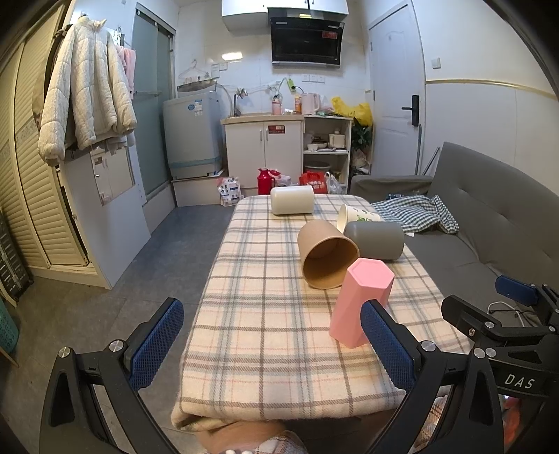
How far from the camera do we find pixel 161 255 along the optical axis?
129.5cm

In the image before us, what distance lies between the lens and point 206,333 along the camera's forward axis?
25.1cm

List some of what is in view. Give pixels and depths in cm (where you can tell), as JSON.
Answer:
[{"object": "grey cup", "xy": [376, 238], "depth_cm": 33.5}, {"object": "pink hexagonal cup", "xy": [360, 300]}, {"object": "cream cup", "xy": [292, 204], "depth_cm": 51.4}, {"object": "white printed cup", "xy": [356, 217]}, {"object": "brown cup", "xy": [327, 257], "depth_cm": 37.4}, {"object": "plaid-covered table", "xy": [266, 314], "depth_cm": 27.9}]

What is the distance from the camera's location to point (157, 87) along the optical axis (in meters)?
1.42

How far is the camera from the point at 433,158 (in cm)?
103.4

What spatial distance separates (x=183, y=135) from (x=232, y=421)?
79.79 inches

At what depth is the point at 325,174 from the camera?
6.366 ft

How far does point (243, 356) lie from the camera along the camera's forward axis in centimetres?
22.4

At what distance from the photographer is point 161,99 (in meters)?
1.54

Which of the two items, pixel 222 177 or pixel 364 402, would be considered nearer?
pixel 364 402

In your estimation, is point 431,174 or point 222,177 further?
point 222,177

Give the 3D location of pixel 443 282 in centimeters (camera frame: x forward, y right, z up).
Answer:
(55.4, 59.4, -15.0)

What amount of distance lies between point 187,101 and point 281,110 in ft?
2.88

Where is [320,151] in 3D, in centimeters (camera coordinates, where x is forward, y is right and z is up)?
(195.6, 48.8, 86.8)

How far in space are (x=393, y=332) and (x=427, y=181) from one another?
137.1cm

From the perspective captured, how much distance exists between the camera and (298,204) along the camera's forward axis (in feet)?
1.68

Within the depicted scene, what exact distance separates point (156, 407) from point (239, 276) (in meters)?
0.65

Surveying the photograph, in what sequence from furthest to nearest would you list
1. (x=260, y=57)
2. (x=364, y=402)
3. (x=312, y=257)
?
1. (x=260, y=57)
2. (x=312, y=257)
3. (x=364, y=402)
